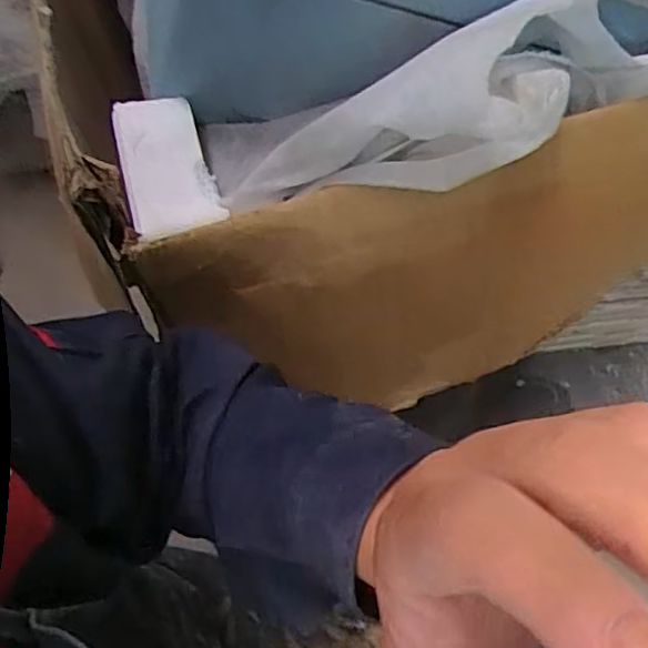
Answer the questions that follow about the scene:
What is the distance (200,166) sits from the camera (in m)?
0.463

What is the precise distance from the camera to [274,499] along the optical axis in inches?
12.02

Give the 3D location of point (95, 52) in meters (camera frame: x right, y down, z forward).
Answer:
(-0.275, -0.327, 0.815)

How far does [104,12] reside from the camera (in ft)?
2.646

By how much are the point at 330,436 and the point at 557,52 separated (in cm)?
30.3

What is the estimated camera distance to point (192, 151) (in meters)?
0.471

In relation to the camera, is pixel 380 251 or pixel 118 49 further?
pixel 118 49

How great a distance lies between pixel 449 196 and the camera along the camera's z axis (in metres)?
0.452

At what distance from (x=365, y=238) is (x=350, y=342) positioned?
0.276 feet

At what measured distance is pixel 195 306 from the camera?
17.95 inches

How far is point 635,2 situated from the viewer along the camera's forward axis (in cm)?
45.4

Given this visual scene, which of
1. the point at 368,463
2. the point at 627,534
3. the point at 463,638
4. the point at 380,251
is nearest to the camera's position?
the point at 627,534

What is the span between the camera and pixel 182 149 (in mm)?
471

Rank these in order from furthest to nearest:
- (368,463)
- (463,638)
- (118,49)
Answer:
(118,49), (368,463), (463,638)

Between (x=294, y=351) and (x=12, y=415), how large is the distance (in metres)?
0.218

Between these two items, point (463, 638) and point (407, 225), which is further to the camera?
point (407, 225)

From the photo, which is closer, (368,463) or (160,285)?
(368,463)

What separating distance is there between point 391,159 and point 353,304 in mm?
104

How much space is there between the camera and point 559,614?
12.0 cm

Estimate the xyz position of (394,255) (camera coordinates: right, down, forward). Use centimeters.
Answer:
(4.8, -4.7, 46.6)

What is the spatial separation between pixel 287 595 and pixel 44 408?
33.7 centimetres

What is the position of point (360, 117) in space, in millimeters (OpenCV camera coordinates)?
(20, -117, 382)

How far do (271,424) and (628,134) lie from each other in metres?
0.331
